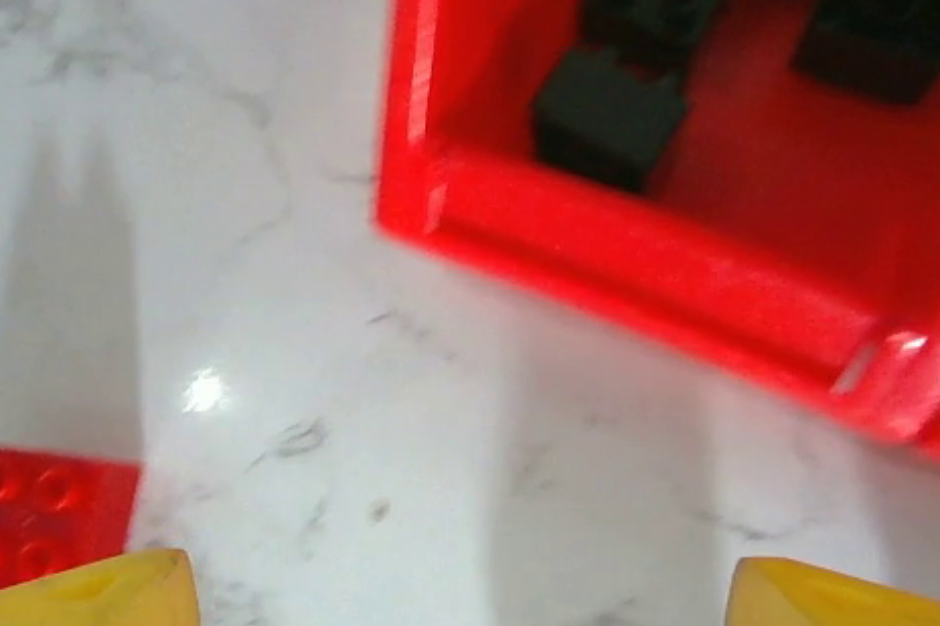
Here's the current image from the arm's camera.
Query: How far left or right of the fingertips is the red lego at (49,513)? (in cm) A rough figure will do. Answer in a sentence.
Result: In the left-right direction, the red lego at (49,513) is displaced from the claw by 9 centimeters to the left.
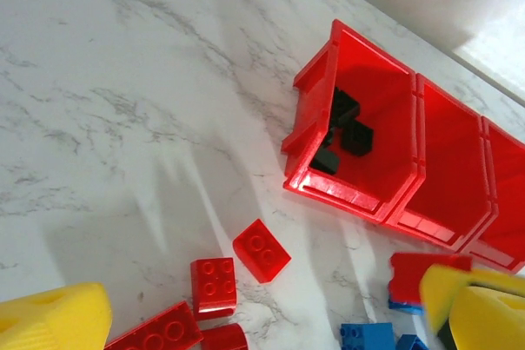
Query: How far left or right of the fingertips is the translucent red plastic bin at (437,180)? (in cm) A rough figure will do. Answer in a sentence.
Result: In the left-right direction, the translucent red plastic bin at (437,180) is displaced from the claw by 21 centimeters to the right.
